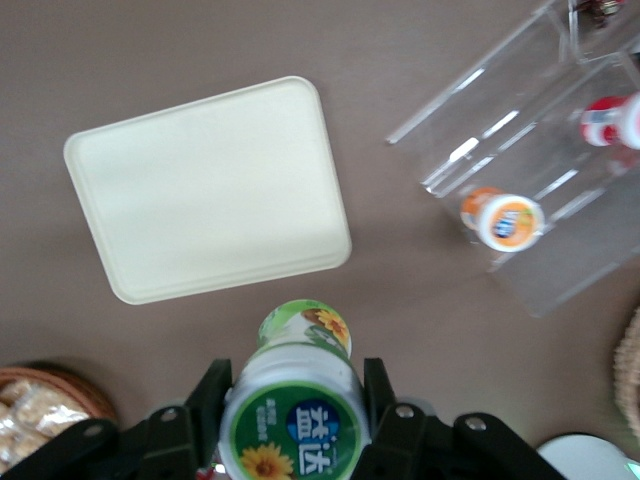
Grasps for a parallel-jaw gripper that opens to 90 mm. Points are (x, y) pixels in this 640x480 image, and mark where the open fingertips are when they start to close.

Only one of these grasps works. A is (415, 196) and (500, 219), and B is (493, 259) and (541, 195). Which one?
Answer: B

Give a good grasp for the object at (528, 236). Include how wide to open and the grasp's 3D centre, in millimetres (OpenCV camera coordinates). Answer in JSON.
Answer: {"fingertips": [[478, 249], [521, 185]], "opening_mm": 76, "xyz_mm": [178, -23, 389]}

